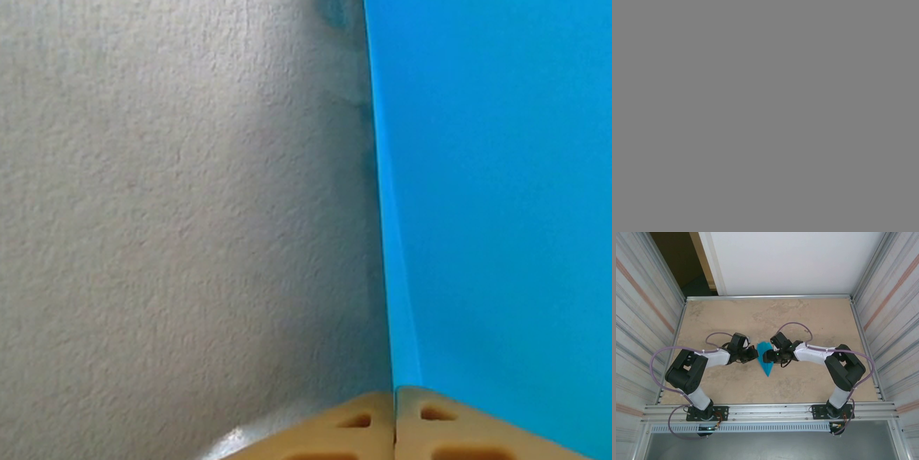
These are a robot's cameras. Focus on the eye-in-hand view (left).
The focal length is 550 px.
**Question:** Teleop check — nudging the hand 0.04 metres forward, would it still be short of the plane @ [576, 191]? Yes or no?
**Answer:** no

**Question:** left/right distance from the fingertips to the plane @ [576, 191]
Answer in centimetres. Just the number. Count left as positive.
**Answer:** -3.5

